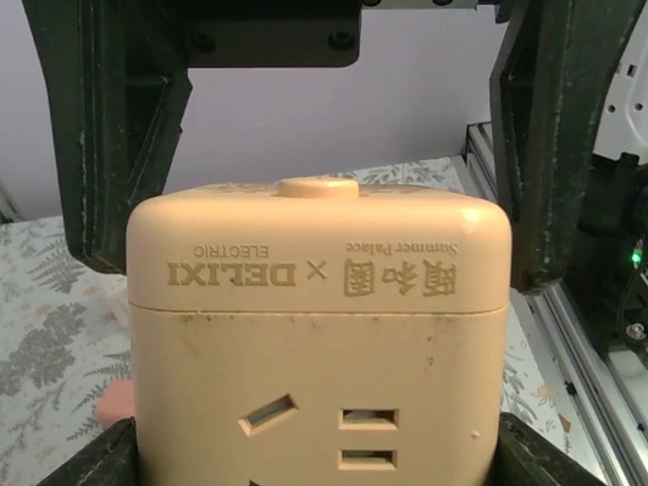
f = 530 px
If I'm looking through this camera, how far away is the spot at pixel (18,327)?
Answer: About 59.8 centimetres.
I'd like the distance from the camera to the spot at pixel (372,106).
Answer: Approximately 74.4 centimetres.
I'm trying to figure out if the spot at pixel (29,56) or the spot at pixel (256,191) is closer to the camera. Which?
Answer: The spot at pixel (256,191) is nearer the lens.
From this vantage point, how far off is the spot at pixel (322,139)?
Answer: About 77.0 centimetres from the camera.
Using depth, how far is the spot at pixel (256,191) from the spot at pixel (475,114)?
Answer: That's roughly 73.7 centimetres.
What's the camera depth reading for the spot at pixel (365,253)?
Answer: 7.2 centimetres.
How far do you reckon the spot at pixel (18,327) is from the spot at pixel (29,56)?
Answer: They're about 35.1 centimetres apart.
